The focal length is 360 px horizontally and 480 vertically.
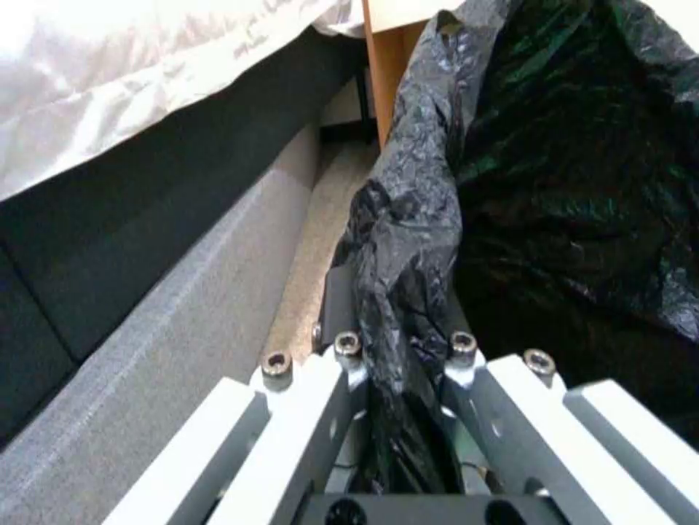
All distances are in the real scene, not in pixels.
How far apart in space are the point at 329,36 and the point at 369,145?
406 mm

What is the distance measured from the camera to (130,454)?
331 mm

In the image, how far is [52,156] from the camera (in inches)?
10.48

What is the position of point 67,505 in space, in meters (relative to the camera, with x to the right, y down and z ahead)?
(-0.225, 0.146, 0.281)

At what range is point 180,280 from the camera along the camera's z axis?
0.41m

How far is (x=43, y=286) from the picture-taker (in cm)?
29.5

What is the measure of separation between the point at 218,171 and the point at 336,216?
42.0 centimetres

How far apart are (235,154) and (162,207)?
5.76 inches

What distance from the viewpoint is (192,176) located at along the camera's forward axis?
442 mm

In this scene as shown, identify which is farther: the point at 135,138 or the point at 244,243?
the point at 244,243

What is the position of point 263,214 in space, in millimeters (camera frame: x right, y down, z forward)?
(-144, -59, 599)

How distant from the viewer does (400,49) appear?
85.4 cm

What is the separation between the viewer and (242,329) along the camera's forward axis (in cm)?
51.7

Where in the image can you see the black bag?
(407, 249)

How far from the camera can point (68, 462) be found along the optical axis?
0.28m

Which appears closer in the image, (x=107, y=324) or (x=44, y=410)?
(x=44, y=410)

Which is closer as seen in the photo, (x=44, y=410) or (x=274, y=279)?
(x=44, y=410)

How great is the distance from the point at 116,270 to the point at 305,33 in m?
0.50
